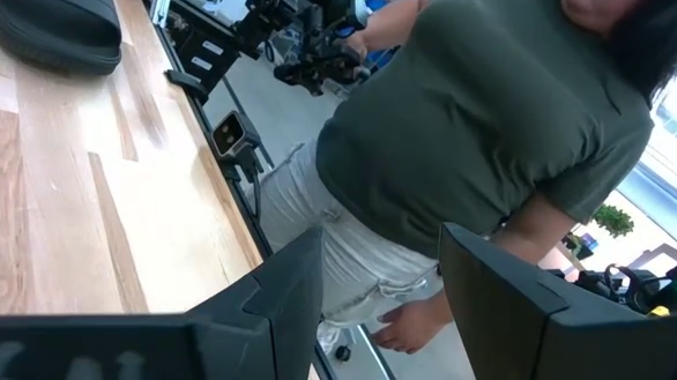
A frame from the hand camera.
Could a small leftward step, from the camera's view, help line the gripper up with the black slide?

yes

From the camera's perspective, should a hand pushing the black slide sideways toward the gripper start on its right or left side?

left

